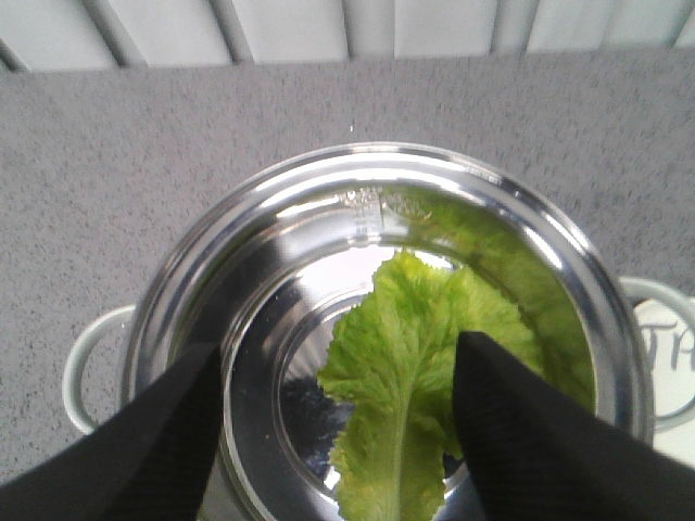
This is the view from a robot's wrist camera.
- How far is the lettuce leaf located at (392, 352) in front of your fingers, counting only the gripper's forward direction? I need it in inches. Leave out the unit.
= 6.5
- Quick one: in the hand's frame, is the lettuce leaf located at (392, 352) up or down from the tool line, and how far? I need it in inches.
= down by 4.1
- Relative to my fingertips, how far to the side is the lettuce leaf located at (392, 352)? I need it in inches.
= right by 1.4
